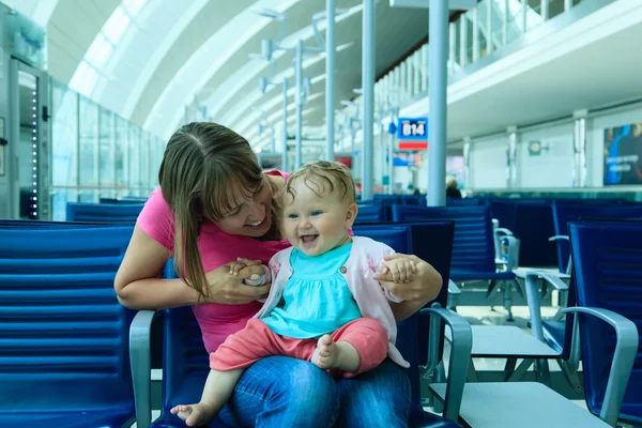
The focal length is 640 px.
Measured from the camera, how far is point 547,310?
626 centimetres

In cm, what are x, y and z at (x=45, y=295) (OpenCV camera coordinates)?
(-88, 26, 207)

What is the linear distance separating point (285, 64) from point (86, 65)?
13741 millimetres

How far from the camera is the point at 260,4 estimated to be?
2414 cm

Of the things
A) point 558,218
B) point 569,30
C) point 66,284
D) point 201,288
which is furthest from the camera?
point 569,30

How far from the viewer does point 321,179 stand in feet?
5.85

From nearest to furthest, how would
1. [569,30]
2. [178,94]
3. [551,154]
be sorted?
[569,30] < [551,154] < [178,94]

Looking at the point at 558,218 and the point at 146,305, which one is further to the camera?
the point at 558,218

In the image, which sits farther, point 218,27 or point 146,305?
point 218,27

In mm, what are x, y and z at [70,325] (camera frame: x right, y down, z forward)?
(-805, 359, 2068)

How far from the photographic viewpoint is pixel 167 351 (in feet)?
6.66

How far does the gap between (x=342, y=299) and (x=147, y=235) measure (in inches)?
22.9

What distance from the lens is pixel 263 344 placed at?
1.71 m

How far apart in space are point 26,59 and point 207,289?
6.32m

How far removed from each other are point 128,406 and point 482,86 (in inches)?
667

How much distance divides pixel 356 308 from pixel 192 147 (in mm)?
624

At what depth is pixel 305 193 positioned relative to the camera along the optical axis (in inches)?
69.4

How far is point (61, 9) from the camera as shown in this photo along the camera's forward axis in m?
18.2

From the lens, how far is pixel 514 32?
18.0 m

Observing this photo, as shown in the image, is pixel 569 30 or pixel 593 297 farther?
pixel 569 30

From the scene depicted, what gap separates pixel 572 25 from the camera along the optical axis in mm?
12484

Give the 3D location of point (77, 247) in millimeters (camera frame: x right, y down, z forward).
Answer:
(-789, 109, 2090)

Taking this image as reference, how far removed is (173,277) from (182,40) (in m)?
24.2
